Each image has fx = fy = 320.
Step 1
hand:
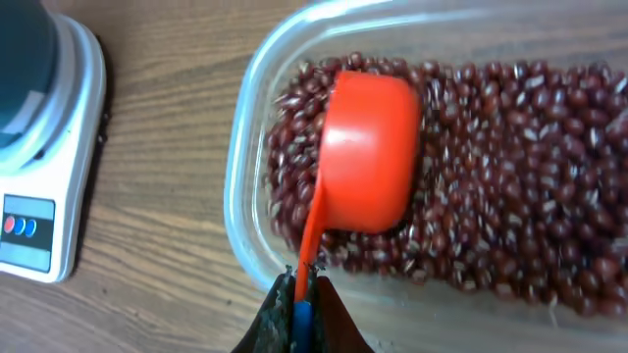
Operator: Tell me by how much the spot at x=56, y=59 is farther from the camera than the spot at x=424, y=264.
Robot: about 10.5cm
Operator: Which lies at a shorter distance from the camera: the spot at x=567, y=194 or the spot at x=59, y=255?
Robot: the spot at x=567, y=194
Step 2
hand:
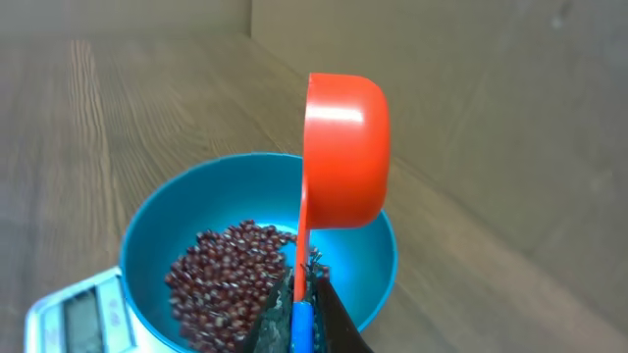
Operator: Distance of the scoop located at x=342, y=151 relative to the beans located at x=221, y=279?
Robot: about 17.0cm
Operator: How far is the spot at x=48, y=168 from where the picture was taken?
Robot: about 38.1cm
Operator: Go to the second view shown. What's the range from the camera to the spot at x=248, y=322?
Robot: about 20.7cm
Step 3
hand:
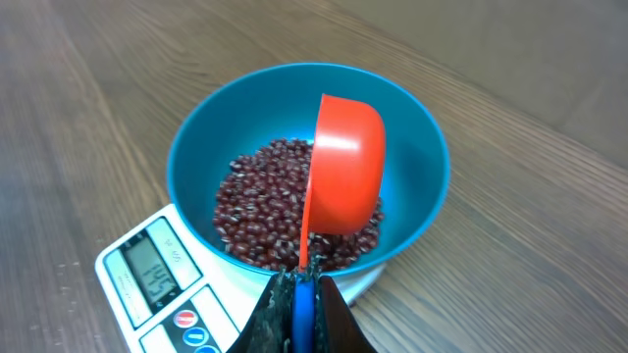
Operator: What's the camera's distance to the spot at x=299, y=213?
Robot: about 21.0cm
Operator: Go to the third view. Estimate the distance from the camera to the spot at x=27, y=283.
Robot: about 24.8cm
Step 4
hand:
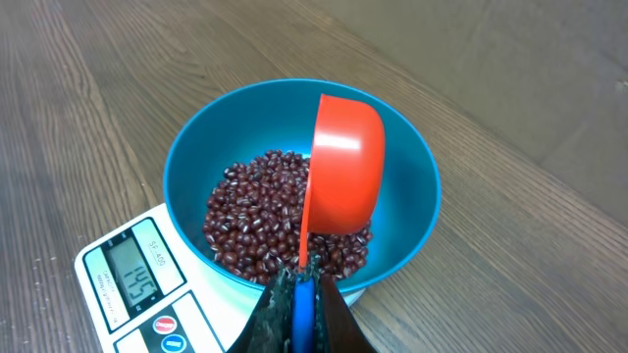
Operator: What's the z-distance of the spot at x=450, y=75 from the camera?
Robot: about 41.1cm
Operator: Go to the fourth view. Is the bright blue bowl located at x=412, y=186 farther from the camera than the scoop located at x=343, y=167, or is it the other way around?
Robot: the bright blue bowl
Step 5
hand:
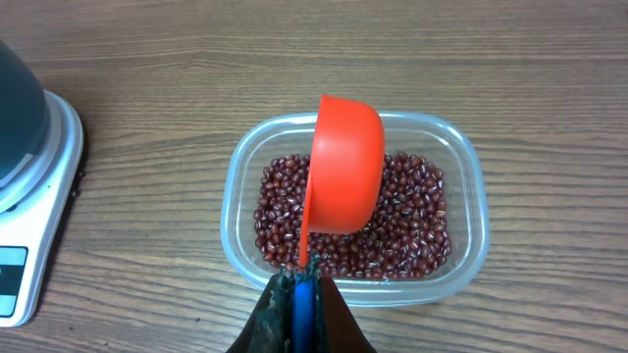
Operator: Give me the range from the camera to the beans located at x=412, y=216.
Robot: about 22.3cm
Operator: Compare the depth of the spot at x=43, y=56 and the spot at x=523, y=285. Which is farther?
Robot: the spot at x=43, y=56
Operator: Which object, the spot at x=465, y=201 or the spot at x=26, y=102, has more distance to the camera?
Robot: the spot at x=26, y=102
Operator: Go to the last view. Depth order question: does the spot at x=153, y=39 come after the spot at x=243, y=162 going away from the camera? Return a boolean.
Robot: true
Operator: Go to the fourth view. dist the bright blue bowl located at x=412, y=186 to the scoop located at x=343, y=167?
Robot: about 9.9cm
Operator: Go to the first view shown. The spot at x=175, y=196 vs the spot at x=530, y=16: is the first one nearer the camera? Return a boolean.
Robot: false
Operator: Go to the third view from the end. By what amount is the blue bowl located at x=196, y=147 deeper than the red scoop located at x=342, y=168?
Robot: about 8.0cm
